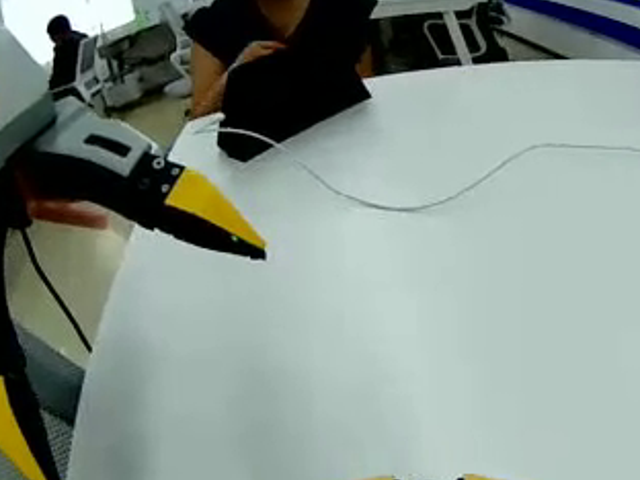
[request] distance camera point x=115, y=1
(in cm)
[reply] 376.1 cm
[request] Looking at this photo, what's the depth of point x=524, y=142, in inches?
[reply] 17.0 in
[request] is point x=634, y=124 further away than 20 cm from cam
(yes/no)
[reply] yes
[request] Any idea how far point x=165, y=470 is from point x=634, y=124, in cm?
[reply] 61.7 cm
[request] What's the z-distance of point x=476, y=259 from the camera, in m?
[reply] 0.301 m
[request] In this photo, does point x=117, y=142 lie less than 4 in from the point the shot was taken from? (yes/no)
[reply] no
